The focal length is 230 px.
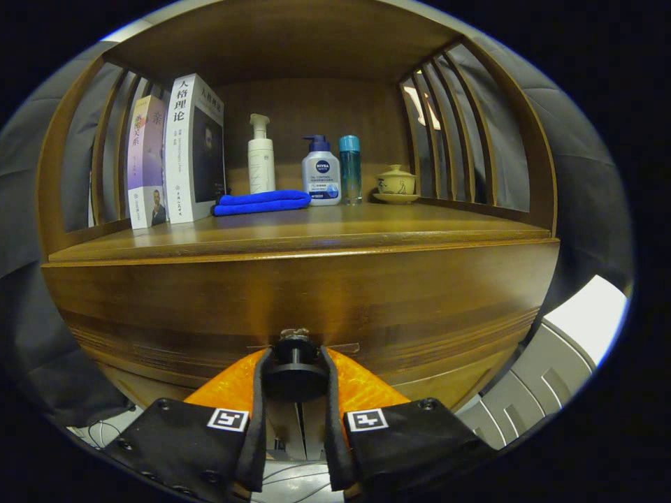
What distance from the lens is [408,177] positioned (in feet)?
1.223

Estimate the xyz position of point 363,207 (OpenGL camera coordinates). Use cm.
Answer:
(4.4, 7.6, -33.7)

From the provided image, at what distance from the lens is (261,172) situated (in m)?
0.331

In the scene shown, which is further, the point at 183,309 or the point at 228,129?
the point at 228,129

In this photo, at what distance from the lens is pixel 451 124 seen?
0.985 ft

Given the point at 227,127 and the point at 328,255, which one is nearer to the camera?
the point at 328,255

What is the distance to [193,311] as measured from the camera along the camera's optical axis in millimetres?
122

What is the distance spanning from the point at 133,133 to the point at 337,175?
1.077ft

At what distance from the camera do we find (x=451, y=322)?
0.154 m

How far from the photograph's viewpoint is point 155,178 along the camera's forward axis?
231 millimetres

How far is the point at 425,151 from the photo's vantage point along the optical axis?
41.5cm

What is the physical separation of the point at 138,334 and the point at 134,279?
58 millimetres

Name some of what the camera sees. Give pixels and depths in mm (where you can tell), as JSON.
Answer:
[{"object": "folded blue cloth", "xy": [261, 202], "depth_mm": 293}, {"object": "round dark knob", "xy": [296, 363]}, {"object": "blue-capped pump bottle", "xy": [321, 174], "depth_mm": 341}, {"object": "saucer", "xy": [396, 198], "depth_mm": 383}, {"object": "teal bottle", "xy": [350, 168], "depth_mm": 360}, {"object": "white pump bottle", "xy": [261, 157], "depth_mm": 325}]

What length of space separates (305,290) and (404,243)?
6.8cm

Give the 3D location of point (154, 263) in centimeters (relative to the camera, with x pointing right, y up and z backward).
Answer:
(-11.2, -0.8, -11.1)

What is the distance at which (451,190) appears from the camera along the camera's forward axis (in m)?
0.341

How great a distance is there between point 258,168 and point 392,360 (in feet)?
1.136

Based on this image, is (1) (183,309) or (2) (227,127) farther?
(2) (227,127)
